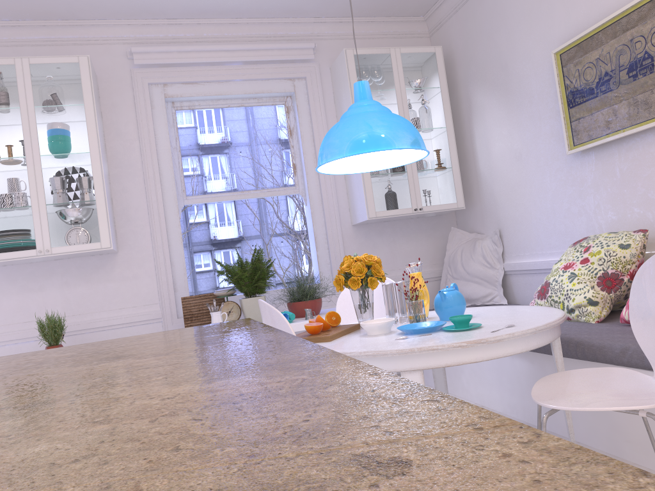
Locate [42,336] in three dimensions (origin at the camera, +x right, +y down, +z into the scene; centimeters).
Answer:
(-179, 57, 356)

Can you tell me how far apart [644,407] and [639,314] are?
46 centimetres

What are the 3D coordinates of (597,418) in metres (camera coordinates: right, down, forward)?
(1.15, 0.74, 2.41)

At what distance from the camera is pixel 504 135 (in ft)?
13.3

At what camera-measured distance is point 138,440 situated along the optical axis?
35 centimetres

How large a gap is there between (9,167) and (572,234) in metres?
3.56

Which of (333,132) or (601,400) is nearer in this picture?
(601,400)

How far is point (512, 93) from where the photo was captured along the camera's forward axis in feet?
12.8

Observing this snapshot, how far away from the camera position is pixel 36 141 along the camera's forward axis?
3.66 meters

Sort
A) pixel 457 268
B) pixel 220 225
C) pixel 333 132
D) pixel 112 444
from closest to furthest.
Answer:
pixel 112 444, pixel 333 132, pixel 457 268, pixel 220 225

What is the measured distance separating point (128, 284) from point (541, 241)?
2.91 m

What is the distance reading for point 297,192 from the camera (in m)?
4.64

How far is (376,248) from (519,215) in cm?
117

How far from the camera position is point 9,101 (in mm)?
3635

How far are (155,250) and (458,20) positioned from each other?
9.63 feet

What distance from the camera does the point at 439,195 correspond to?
4395mm

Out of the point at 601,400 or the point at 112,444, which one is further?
the point at 601,400

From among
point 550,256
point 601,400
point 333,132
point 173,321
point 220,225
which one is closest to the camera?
point 601,400

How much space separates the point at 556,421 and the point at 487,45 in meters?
2.71

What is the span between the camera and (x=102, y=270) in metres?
4.08

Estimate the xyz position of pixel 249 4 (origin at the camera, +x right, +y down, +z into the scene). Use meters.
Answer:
(-0.58, -1.79, 4.20)

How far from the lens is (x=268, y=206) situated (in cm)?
783

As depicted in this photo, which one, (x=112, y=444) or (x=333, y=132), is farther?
(x=333, y=132)
